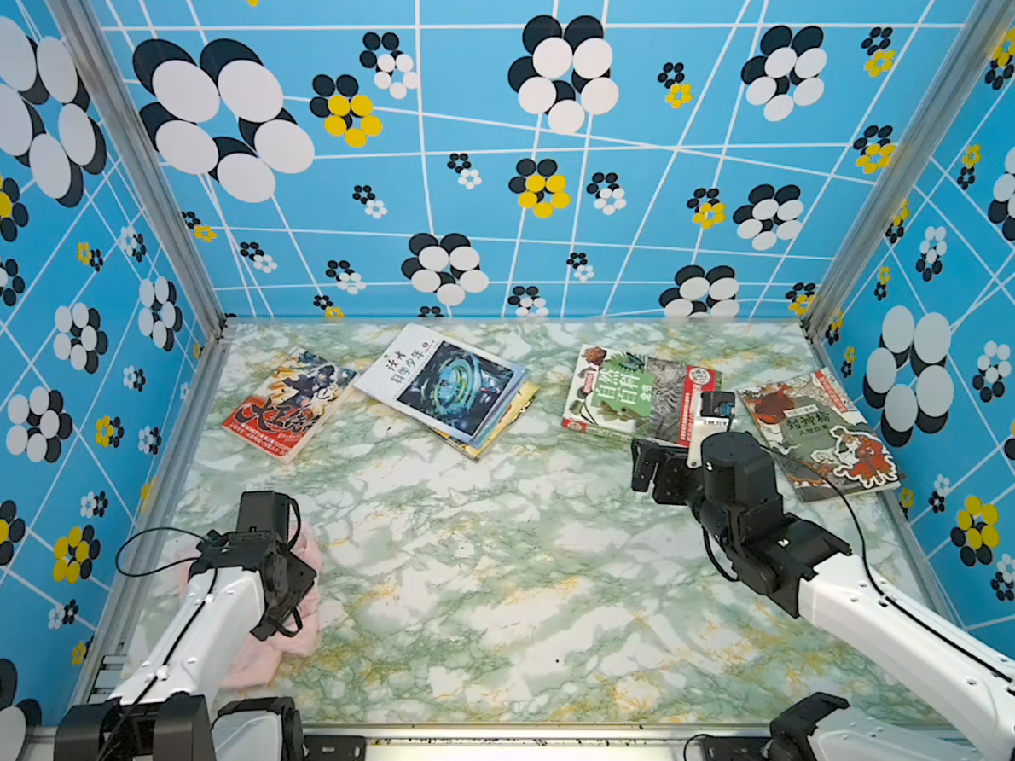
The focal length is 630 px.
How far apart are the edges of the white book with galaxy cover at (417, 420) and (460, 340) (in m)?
0.18
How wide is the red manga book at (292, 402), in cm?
20.2
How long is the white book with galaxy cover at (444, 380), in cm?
26.0
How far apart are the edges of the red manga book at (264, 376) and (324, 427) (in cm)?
15.9
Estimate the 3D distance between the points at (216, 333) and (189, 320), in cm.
6.1
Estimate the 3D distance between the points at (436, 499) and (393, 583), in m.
0.15
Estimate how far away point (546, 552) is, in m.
0.93
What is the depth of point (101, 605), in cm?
93.2
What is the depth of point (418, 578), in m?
0.91
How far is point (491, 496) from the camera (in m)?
0.99
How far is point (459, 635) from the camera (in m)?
0.85
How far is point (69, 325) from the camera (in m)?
0.84
